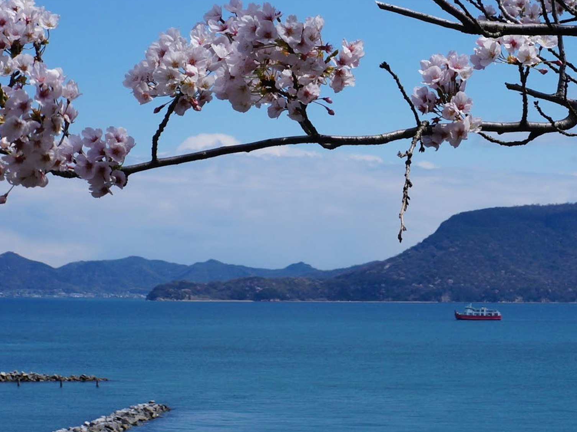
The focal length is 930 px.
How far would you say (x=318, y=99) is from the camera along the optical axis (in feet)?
12.9

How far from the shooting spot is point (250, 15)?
3851 mm

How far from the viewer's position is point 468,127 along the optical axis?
4041 millimetres

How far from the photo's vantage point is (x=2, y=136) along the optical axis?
3918 mm

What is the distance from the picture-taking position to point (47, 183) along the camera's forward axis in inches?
161

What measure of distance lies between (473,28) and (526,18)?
1596 mm

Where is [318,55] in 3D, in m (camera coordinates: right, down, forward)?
(0.13, -0.68, 3.88)

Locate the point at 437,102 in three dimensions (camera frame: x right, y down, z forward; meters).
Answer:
(0.66, -0.51, 4.13)

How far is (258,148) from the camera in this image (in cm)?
363

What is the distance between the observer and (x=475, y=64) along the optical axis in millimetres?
4463

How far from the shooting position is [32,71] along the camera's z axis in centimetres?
394

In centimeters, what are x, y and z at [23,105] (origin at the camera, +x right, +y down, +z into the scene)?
(-110, -46, 388)

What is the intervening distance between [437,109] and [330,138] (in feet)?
2.08

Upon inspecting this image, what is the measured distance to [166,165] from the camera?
388 centimetres
